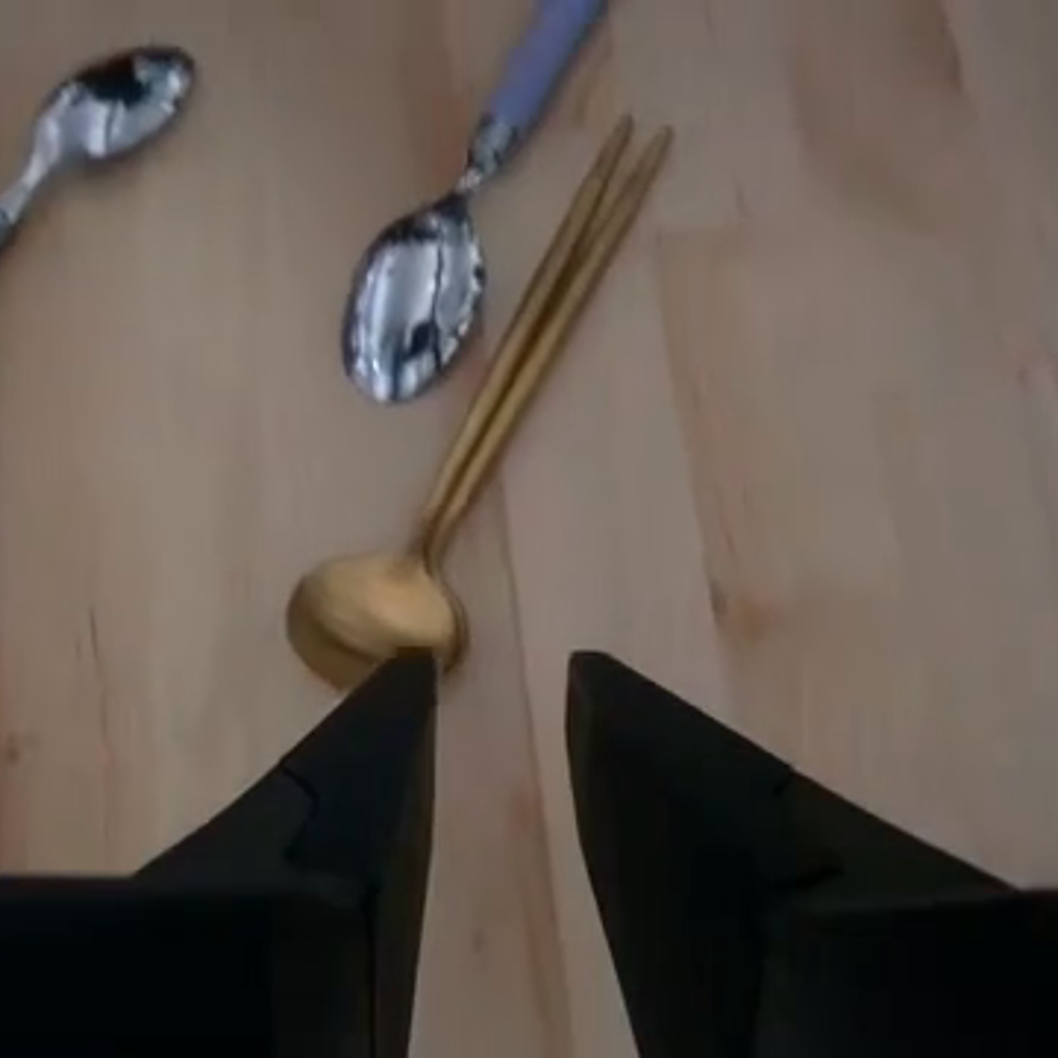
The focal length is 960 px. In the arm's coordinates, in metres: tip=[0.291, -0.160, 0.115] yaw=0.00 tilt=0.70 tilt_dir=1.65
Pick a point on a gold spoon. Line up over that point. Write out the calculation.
Gold spoon: at (465, 483)
Spot straight below the gripper: (510, 794)
Error right in the image ≈ -0.009 m
Error up in the image ≈ 0.075 m
Image right, in the arm's axes = (cos(yaw), sin(yaw)) = (cos(0.00), sin(0.00)) = (1.000, 0.000)
Image up, in the arm's axes = (-sin(yaw), cos(yaw)) = (0.000, 1.000)
Move = error right · image right + error up · image up = -0.009 · (1.000, 0.000) + 0.075 · (0.000, 1.000) = (-0.009, 0.075) m
Target = tip + move = (0.291, -0.160) + (-0.009, 0.075) = (0.282, -0.085) m
Length of the move = √((-0.009)² + 0.075²) = 0.076 m
Lined up to begin with (within 0.02 m)? 0.076 ≥ 0.02, so no
